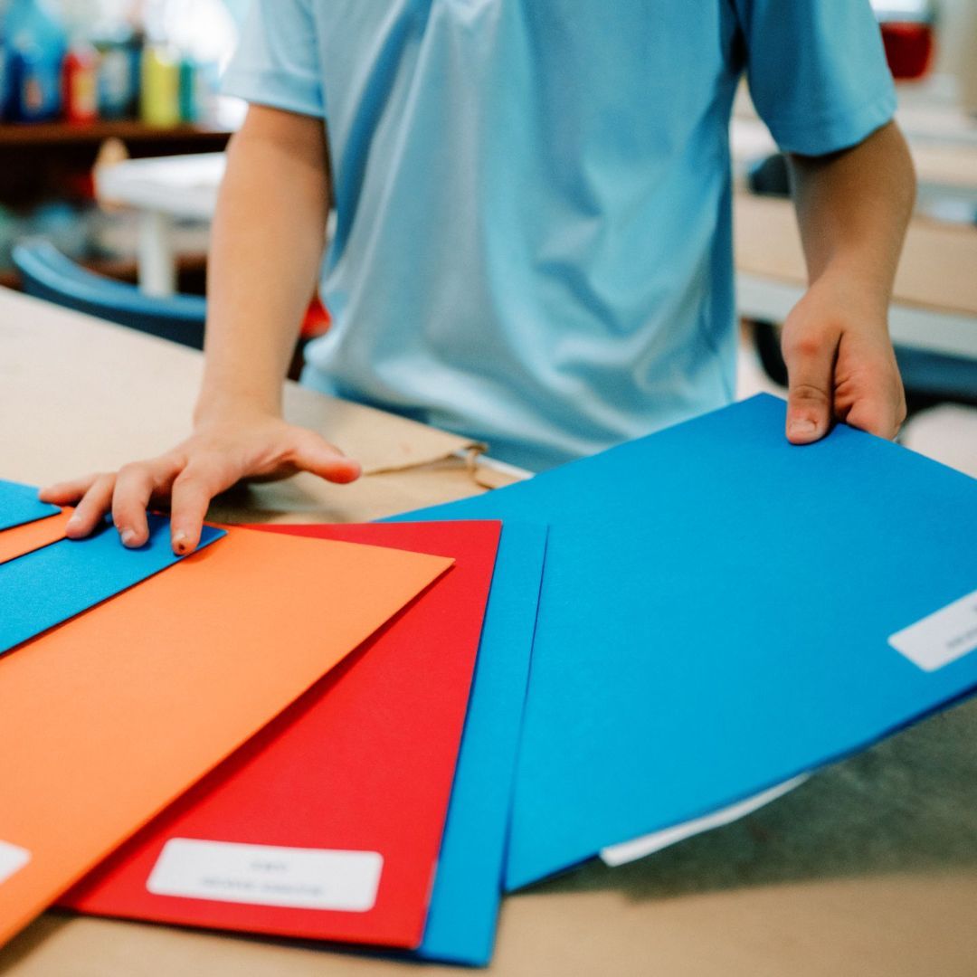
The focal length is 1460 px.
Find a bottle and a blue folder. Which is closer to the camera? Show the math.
Bottle: pixel (118, 71), depth ≈ 265.3 cm
Blue folder: pixel (488, 760), depth ≈ 55.5 cm
Compare the depths: 55.5 < 265.3
Closer to the camera: blue folder
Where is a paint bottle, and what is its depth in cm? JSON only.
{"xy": [80, 83], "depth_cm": 254.7}
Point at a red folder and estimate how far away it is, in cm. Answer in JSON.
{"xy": [328, 782], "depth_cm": 54.2}
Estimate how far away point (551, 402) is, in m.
0.980
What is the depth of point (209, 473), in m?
0.757
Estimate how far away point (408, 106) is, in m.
0.932
